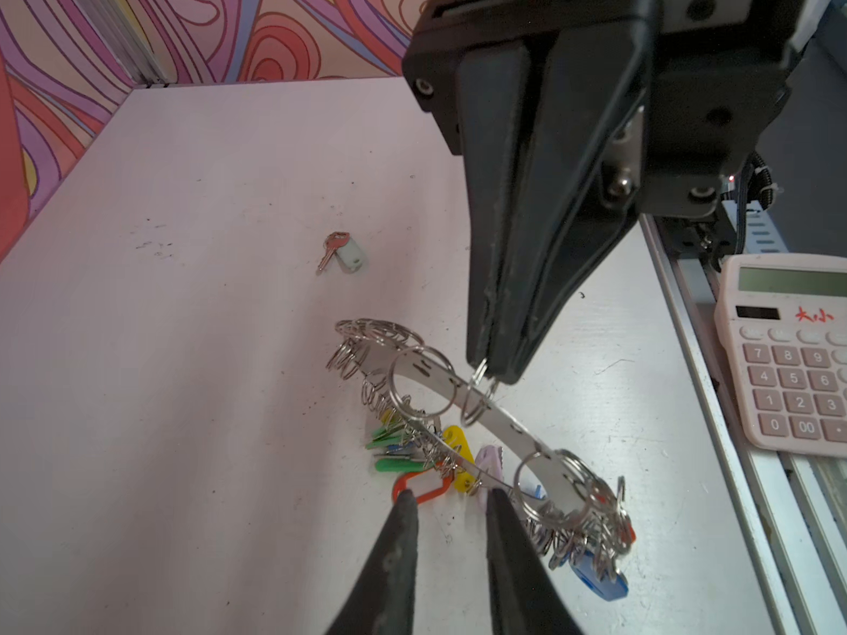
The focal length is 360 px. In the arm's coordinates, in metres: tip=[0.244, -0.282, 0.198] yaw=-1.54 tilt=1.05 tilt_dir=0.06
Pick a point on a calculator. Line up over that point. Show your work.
Calculator: at (817, 358)
Where the gripper would land: (463, 542)
Error right in the picture: about 0.278 m
Error up in the picture: about 0.112 m
Picture right, in the arm's axes = (cos(yaw), sin(yaw)) = (cos(-1.54), sin(-1.54)) = (0.031, -1.000)
Picture up, in the arm's axes = (-sin(yaw), cos(yaw)) = (1.000, 0.031)
Move = error right * picture right + error up * picture up = 0.278 * (0.031, -1.000) + 0.112 * (1.000, 0.031) = (0.121, -0.275) m
Goal = tip + move = (0.244, -0.282) + (0.121, -0.275) = (0.365, -0.557) m
Length of the move = sqrt(0.121^2 + (-0.275)^2) = 0.300 m
Lined up before moving (within 0.02 m)? 0.300 >= 0.02, so no
